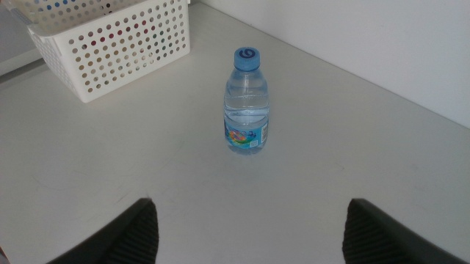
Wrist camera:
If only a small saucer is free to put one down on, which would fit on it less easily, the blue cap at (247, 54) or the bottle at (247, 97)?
The bottle
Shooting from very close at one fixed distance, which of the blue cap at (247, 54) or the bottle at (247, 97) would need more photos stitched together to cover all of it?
The bottle
